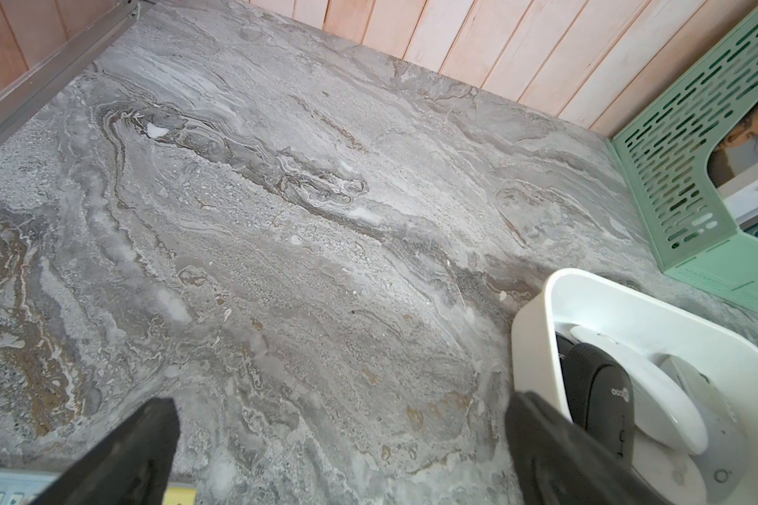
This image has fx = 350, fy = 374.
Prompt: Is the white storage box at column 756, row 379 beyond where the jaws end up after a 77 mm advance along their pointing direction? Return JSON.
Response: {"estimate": true}

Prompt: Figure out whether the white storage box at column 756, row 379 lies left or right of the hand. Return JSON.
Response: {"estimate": "right"}

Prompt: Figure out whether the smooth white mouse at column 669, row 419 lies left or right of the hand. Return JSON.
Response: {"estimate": "right"}

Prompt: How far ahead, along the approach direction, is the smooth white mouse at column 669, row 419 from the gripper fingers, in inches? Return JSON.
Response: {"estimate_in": 4.1}

